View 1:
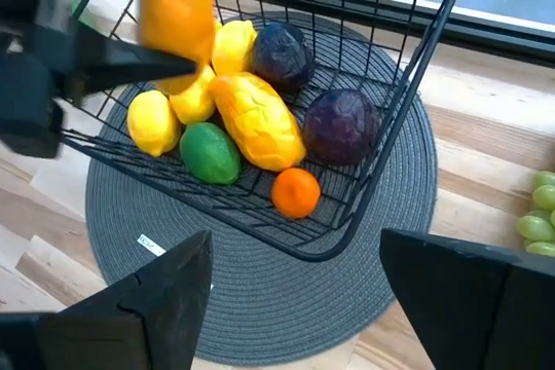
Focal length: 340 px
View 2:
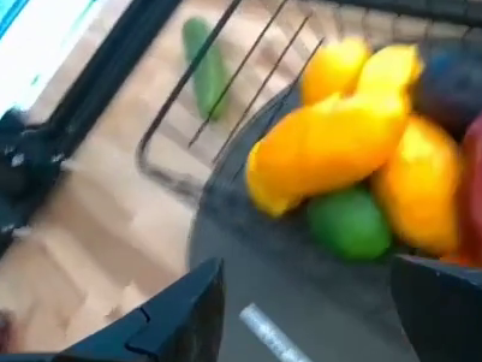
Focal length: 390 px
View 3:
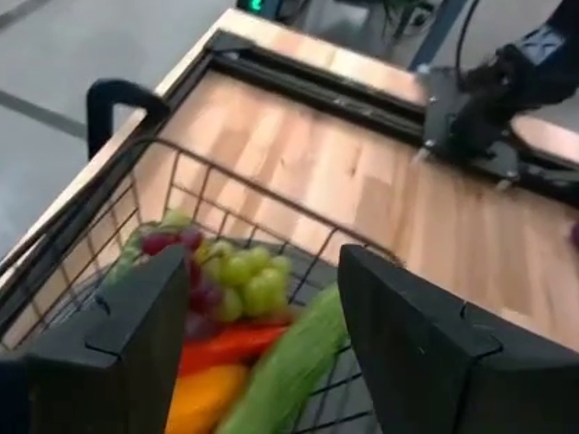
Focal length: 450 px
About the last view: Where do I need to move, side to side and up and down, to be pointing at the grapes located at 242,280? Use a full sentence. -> In its own frame, the gripper should go toward the grapes located at 242,280 by 0.3 cm left and 10.6 cm down.
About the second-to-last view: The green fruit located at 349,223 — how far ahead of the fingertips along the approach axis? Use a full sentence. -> Projected onto the approach axis, the distance from the fingertips to the green fruit located at 349,223 comes to 15.5 cm.
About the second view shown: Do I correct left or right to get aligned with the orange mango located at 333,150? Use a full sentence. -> The lateral correction needed for the orange mango located at 333,150 is to the right.
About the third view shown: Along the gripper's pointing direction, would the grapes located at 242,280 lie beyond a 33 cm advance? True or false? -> false
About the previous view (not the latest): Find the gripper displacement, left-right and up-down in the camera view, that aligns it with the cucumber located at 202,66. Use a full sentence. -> To point right at the cucumber located at 202,66, I need to shift 9.2 cm left and 4.8 cm up.
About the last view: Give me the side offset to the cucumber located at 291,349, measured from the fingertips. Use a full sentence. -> Centering the tool tip on the cucumber located at 291,349 calls for a sideways translation of 2.7 cm right.
